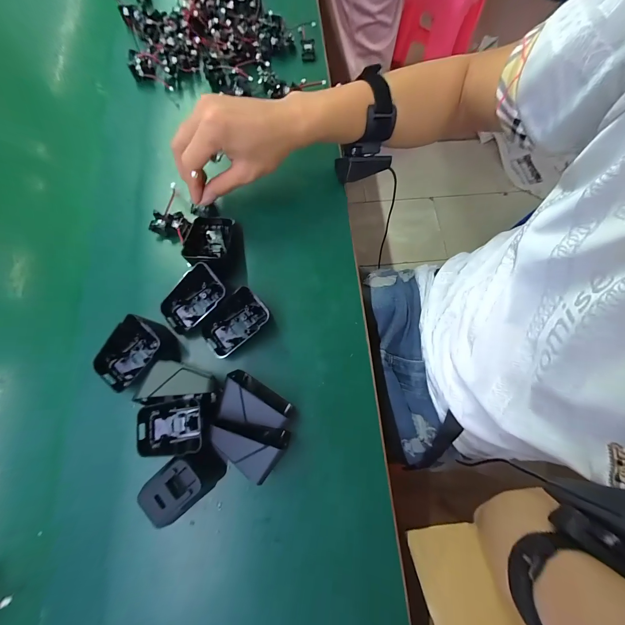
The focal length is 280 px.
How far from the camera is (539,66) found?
0.731 ft

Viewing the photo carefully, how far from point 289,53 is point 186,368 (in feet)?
1.516

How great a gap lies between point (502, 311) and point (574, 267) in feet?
0.282

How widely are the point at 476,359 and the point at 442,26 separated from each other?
54.81 inches

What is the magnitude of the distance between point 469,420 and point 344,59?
1.026 metres

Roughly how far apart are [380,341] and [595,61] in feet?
1.009

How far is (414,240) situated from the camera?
116.5 centimetres

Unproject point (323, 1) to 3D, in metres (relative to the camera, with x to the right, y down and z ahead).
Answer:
(0.029, -0.796, 0.714)

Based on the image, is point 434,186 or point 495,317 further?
point 434,186

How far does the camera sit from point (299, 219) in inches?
13.51

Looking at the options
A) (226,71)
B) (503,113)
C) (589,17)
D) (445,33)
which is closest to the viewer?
(589,17)

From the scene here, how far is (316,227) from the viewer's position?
1.118ft

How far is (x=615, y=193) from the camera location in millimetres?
185

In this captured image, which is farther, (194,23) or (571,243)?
(194,23)

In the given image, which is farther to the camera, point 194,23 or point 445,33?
point 445,33

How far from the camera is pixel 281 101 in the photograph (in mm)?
273

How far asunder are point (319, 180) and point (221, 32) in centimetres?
25.1

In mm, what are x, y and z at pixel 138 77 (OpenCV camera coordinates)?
(-234, -316, 375)

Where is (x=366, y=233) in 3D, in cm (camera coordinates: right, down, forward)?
(21.9, -32.1, 113.3)

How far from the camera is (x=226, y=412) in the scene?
24.8cm

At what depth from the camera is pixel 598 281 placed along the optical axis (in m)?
0.207

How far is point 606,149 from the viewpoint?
0.193 m

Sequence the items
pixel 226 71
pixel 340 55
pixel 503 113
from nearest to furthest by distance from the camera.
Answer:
pixel 503 113 < pixel 226 71 < pixel 340 55
